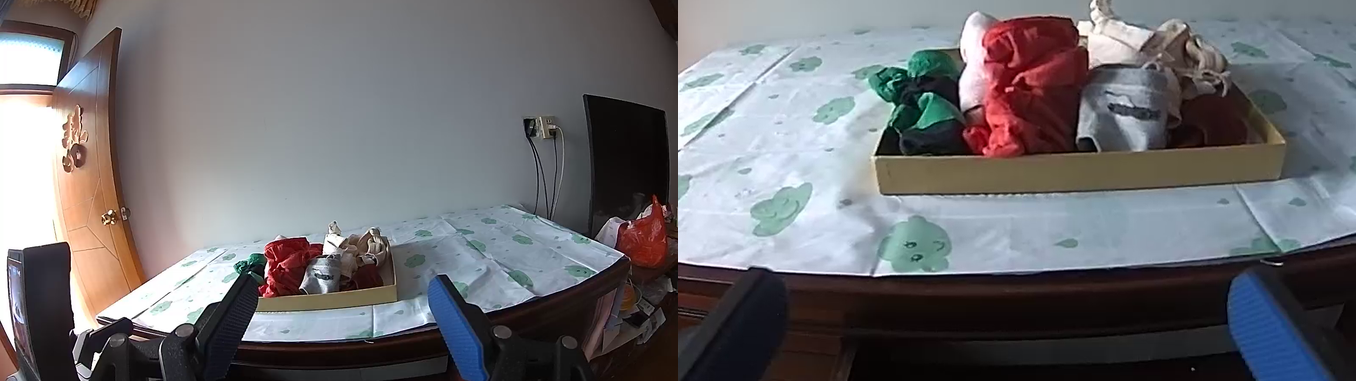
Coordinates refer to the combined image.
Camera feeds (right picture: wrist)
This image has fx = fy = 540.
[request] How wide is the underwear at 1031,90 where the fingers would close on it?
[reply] 7.4 centimeters wide.
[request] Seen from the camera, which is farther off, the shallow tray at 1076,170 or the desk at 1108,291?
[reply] The shallow tray is the farther one.
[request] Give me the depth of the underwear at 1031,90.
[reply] I'd estimate 39.5 centimeters.
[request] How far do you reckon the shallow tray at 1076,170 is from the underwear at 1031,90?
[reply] Approximately 7.0 centimeters.
